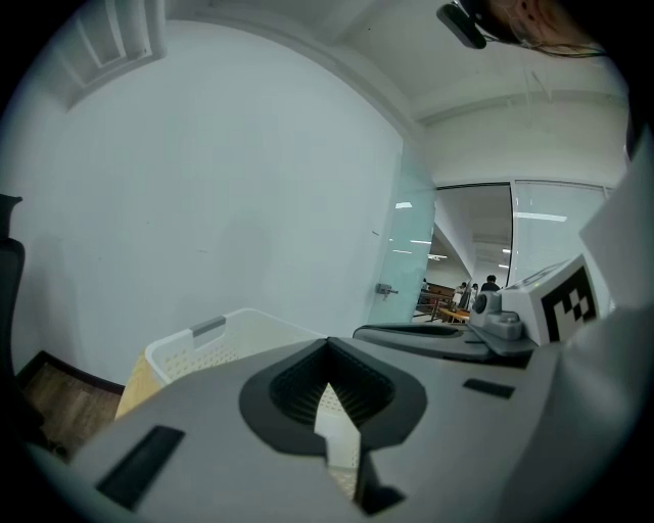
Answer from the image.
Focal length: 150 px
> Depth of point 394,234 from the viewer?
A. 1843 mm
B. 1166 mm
B
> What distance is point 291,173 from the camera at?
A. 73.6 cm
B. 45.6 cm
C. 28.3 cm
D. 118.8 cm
A
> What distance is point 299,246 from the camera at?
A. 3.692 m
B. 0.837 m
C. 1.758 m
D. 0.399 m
B
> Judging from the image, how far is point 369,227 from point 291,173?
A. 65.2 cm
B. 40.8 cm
A
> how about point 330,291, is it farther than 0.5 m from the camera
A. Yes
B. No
A
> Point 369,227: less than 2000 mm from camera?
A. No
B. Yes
B
